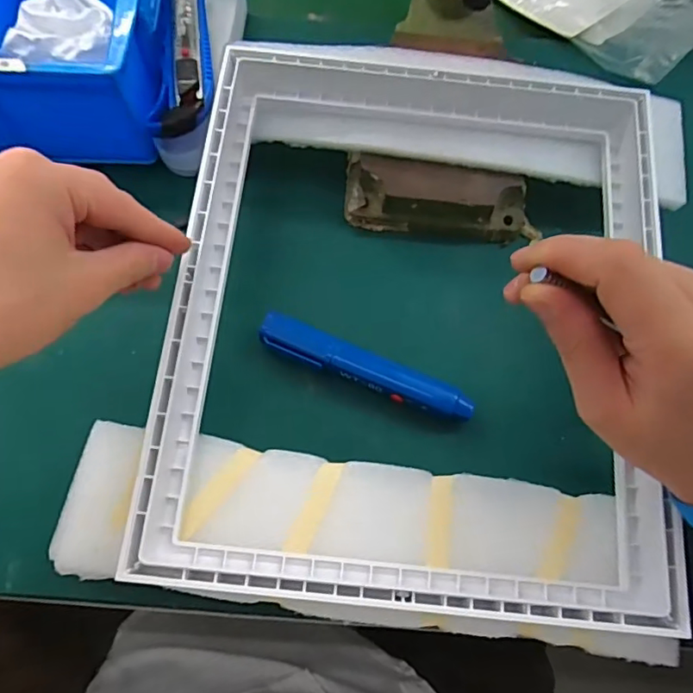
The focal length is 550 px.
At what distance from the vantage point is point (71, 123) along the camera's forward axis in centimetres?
36.7

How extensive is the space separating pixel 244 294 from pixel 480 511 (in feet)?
0.689

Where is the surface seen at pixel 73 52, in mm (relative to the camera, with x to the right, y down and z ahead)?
(-186, -200, 389)

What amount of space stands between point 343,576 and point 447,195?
24.7 centimetres

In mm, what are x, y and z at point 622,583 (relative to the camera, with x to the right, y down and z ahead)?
(146, 126, 281)

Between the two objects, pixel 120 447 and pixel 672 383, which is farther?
pixel 120 447

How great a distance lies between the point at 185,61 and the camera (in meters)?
0.386

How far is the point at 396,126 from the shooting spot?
1.228 ft

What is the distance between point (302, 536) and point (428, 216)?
22.6 centimetres

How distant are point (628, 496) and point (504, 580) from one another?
0.277 feet

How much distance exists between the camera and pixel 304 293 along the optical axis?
0.387 metres

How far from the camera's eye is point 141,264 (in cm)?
27.2

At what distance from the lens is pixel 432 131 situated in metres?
0.374

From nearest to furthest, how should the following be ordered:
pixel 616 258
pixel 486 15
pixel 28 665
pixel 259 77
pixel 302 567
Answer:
1. pixel 616 258
2. pixel 302 567
3. pixel 259 77
4. pixel 486 15
5. pixel 28 665

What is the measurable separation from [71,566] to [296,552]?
0.117 m

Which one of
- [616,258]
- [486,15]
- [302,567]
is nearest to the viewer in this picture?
[616,258]

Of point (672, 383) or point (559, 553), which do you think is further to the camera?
point (559, 553)

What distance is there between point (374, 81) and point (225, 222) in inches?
5.31

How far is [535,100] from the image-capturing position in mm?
360

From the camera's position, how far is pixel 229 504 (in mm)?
295

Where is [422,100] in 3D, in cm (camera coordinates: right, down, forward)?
(5.0, -16.0, 37.0)

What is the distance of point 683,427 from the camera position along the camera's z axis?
0.669ft

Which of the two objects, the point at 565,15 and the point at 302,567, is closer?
the point at 302,567
